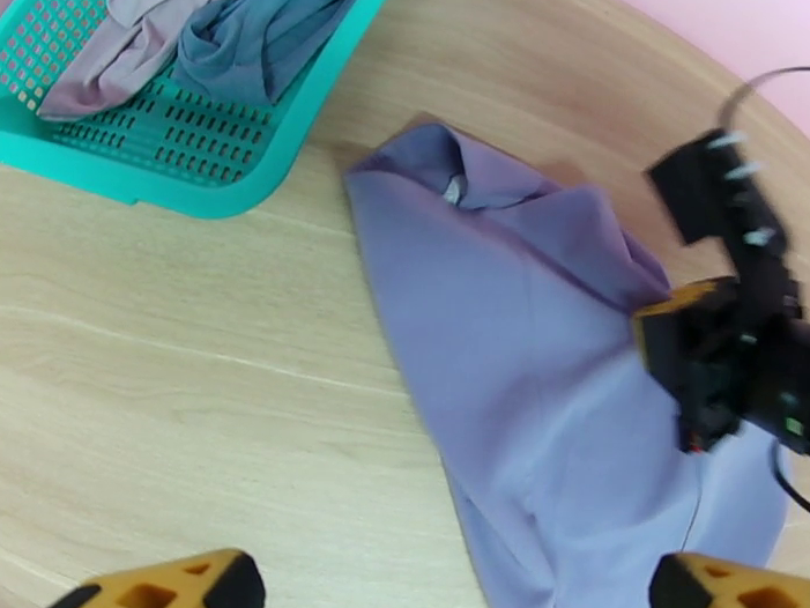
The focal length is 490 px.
(1) Which direction, right or left, would a robot push the mauve garment seen at (x=508, y=290) to get it to the cloth seen at (x=245, y=46)?
[A] right
[B] left
Solution: B
(2) With respect to the mauve garment seen at (x=508, y=290), does the cloth seen at (x=245, y=46) appear down or up in the frame?
[A] up
[B] down
Solution: A
(3) gripper goes 0.5m forward, fingertips past the mauve garment seen at (x=508, y=290)?
[A] Yes
[B] No
Solution: A
(4) Advancing 0.1m: do the gripper fingertips stop short of the cloth seen at (x=245, y=46)?
[A] No
[B] Yes
Solution: B
